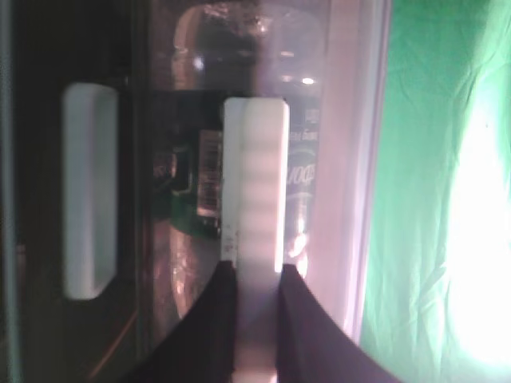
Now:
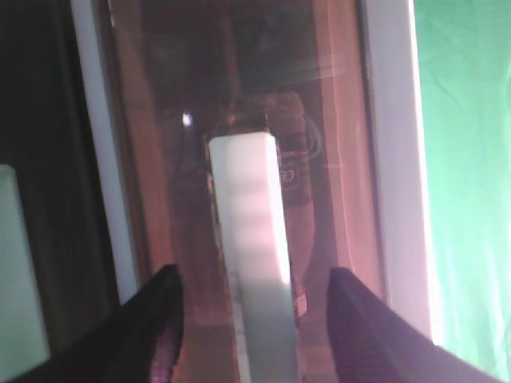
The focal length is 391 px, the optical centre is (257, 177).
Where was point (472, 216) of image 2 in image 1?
[410, 199]
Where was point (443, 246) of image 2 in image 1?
[384, 220]
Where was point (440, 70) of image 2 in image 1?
[405, 79]
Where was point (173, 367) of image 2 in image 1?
on the gripper
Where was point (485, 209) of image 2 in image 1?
[420, 195]
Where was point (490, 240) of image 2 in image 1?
[420, 219]
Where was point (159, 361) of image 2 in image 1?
on the gripper
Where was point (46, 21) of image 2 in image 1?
out of view
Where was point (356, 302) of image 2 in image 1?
on the gripper
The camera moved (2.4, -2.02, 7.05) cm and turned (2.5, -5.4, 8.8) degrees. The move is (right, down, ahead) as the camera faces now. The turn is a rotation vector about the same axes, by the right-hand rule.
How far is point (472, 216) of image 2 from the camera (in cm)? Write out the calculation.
Match in image 1: (410, 199)
Lens distortion: small
Corrected for the turn = (410, 199) rotated by (-2.5, 5.4, -8.8) degrees = (458, 190)
Disparity in y = 190 - 216 = -26 px
Pixels from centre = 190 - 177 = 13 px
Depth = (focal length * move down - pixels from centre * move ahead) / disparity = (391 * (-2.02) - 13 * 7.05) / (-26) = (-789.82 - 91.65) / (-26) = -881.47 / (-26) = 33.9 cm
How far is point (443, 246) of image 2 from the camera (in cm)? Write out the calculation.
Match in image 1: (384, 220)
Lens distortion: small
Corrected for the turn = (384, 220) rotated by (-2.5, 5.4, -8.8) degrees = (433, 215)
Disparity in y = 215 - 246 = -31 px
Pixels from centre = 215 - 177 = 38 px
Depth = (focal length * move down - pixels from centre * move ahead) / disparity = (391 * (-2.02) - 38 * 7.05) / (-31) = (-789.82 - 267.9) / (-31) = -1057.72 / (-31) = 34.1 cm
